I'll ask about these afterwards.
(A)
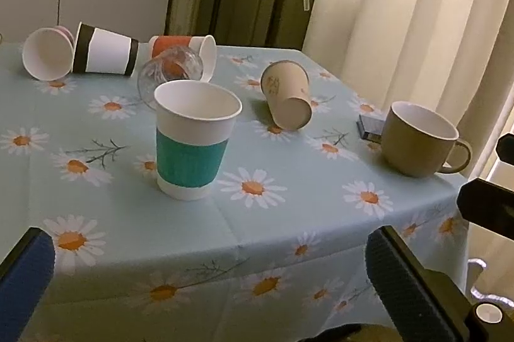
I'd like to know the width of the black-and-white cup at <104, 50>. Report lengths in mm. ~63 millimeters
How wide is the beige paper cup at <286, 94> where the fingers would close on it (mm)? ~59 millimeters
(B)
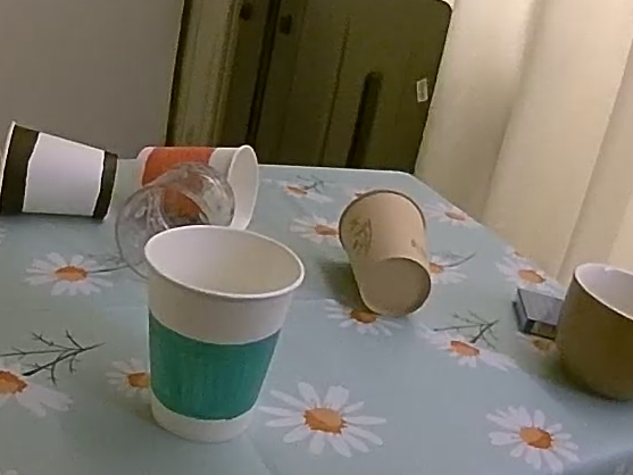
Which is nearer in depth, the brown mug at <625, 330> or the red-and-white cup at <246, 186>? the brown mug
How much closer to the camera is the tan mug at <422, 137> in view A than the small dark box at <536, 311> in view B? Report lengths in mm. 121 millimeters
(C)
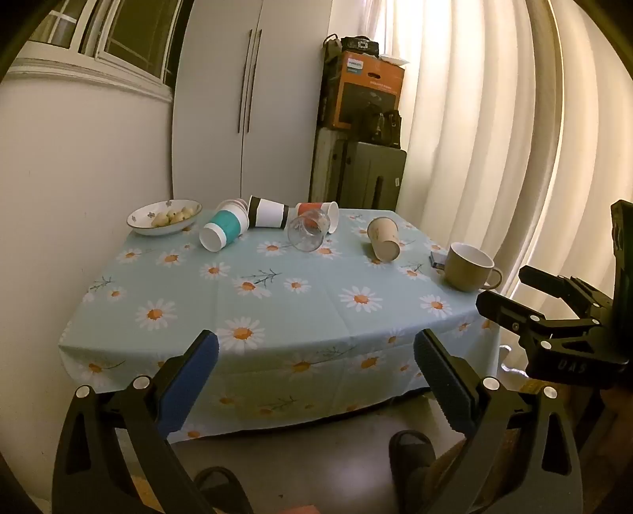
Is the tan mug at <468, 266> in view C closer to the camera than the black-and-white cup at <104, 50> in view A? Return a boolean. true
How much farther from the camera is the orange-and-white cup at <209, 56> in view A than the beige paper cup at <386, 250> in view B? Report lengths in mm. 99 millimeters
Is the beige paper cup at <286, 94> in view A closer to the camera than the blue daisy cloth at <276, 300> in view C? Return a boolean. false
